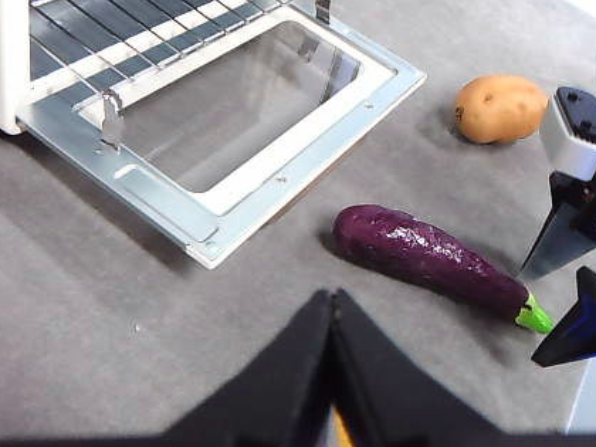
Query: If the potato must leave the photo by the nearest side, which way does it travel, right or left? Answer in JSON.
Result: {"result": "right"}
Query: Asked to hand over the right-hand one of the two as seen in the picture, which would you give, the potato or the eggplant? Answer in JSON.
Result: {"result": "the potato"}
